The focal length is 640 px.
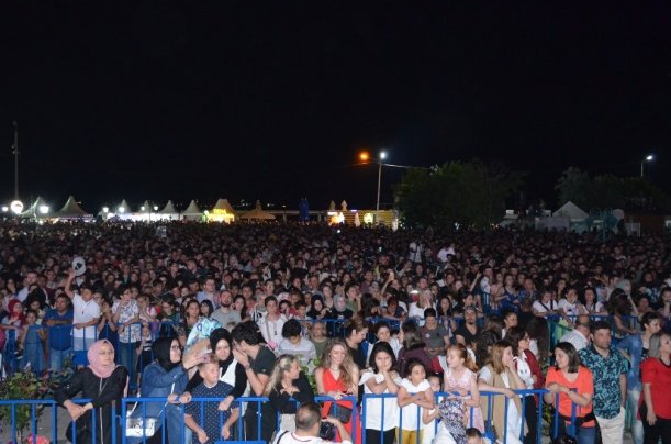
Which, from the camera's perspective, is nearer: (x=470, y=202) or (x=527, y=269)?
(x=527, y=269)

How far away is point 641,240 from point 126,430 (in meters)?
22.5

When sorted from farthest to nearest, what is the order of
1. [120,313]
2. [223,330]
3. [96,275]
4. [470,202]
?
[470,202] > [96,275] > [120,313] > [223,330]

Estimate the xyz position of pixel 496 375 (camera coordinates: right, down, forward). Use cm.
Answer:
(143, 136, 568)

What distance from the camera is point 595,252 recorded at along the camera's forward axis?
1884 cm

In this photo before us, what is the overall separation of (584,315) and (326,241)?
16703 mm

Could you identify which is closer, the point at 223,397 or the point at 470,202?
the point at 223,397

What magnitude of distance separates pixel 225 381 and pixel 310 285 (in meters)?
7.25

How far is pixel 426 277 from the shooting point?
11.2m

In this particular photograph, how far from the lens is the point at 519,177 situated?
50.3m

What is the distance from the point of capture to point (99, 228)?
3819cm

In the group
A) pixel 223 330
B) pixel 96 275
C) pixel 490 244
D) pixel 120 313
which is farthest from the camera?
pixel 490 244

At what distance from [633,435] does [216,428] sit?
4617 millimetres

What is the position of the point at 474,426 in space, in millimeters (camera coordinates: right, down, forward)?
(1162, 1708, 5332)

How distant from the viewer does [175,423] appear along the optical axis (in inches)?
201

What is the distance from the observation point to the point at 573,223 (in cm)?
4265

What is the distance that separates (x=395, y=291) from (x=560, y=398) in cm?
543

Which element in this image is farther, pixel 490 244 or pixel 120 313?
pixel 490 244

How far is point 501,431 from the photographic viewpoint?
18.3 ft

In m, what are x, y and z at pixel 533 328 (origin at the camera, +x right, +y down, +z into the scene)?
(2.34, 1.26, 7.60)

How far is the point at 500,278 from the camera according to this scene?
12206 millimetres

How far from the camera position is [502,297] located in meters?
11.8

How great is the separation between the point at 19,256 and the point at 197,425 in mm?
12667
